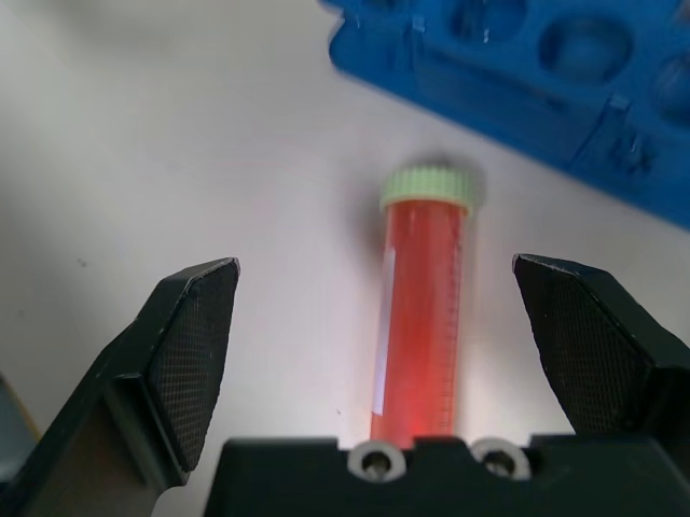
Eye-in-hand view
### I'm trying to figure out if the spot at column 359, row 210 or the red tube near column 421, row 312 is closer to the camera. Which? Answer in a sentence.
That's the red tube near column 421, row 312.

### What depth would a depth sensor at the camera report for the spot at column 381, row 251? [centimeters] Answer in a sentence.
It's 18 cm away.

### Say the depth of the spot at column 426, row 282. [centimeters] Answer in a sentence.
It's about 15 cm away.

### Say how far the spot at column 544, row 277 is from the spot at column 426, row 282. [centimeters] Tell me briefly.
6 cm or so.

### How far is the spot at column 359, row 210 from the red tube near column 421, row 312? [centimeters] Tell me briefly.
Approximately 6 cm.

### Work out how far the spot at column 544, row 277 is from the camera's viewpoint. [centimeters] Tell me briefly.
Maybe 9 cm.

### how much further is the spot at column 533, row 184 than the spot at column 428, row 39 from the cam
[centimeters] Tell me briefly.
Roughly 3 cm.

